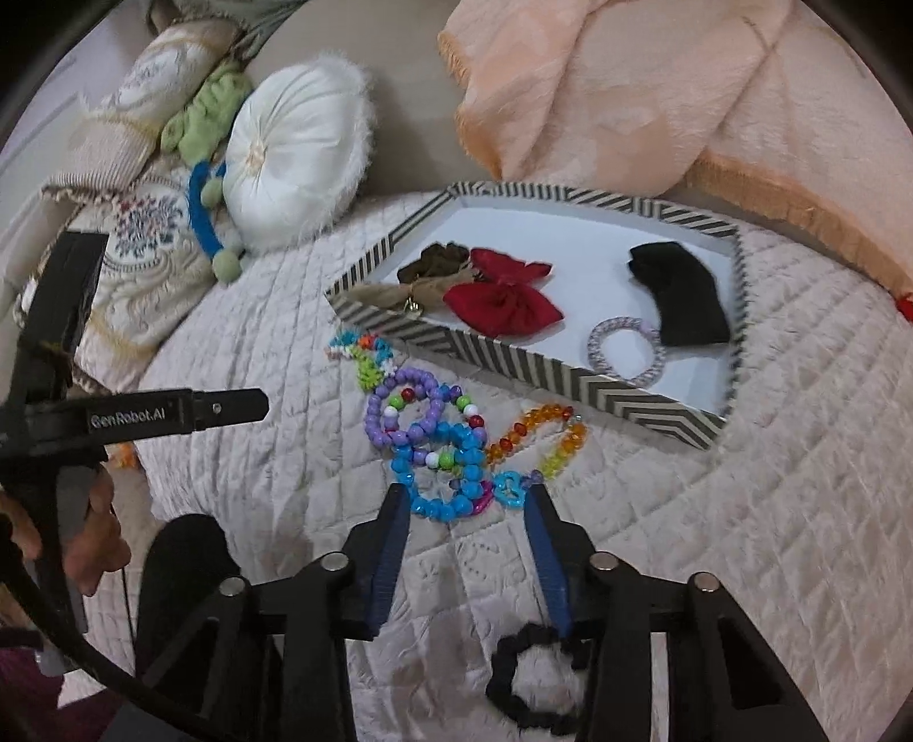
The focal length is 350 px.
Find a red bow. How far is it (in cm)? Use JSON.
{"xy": [505, 305], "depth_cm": 24.1}
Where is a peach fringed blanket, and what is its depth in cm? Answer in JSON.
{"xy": [537, 109], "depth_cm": 30.2}
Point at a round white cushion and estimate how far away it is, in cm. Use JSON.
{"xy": [299, 145], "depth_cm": 38.4}
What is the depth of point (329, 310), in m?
0.353
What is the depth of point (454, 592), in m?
0.164
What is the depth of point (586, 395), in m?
0.195
